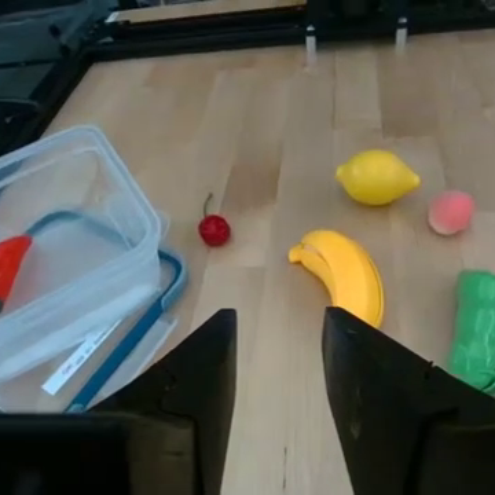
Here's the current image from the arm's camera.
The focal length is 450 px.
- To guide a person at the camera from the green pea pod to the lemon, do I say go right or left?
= left
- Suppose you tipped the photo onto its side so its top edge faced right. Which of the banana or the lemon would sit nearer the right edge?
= the lemon
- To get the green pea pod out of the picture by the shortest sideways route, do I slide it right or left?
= right
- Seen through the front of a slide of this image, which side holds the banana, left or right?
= right
